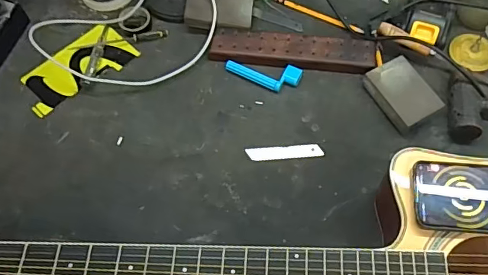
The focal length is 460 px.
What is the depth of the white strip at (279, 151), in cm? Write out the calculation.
Opposite edges: (247, 155), (322, 150)
Actual size ≈ 10.6 cm
Apparent size = √((322 - 247)² + (155 - 150)²) = 75 px
Distance from the camera = focal length × actual size / apparent size = 460 × 10.6 / 75 = 65.0 cm
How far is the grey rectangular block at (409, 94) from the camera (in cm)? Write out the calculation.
Opposite edges: (378, 66), (423, 122)
Actual size ≈ 10.4 cm
Apparent size = √((423 - 378)² + (122 - 66)²) = 72 px
Distance from the camera = focal length × actual size / apparent size = 460 × 10.4 / 72 = 66.4 cm
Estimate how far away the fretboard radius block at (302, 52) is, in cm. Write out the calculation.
Opposite edges: (212, 42), (376, 57)
Actual size ≈ 25.1 cm
Apparent size = √((376 - 212)² + (57 - 42)²) = 165 px
Distance from the camera = focal length × actual size / apparent size = 460 × 25.1 / 165 = 70.0 cm
